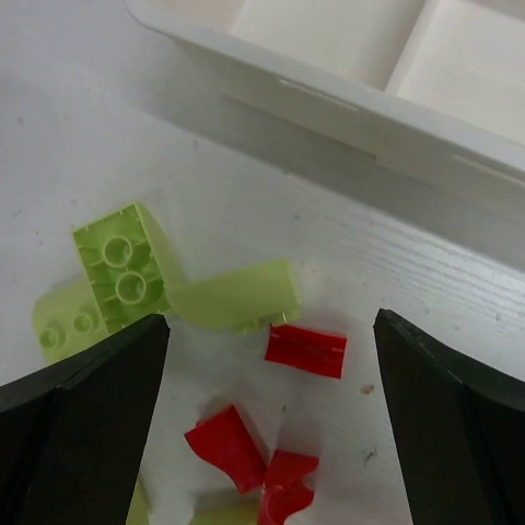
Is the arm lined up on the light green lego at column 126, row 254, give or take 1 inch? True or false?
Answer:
false
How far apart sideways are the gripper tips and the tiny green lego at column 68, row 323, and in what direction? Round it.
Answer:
For the tiny green lego at column 68, row 323: 8 centimeters left.
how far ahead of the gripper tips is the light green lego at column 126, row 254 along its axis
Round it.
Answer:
About 3 centimeters.
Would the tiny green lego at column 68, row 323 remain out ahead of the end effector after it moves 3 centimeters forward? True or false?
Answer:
false
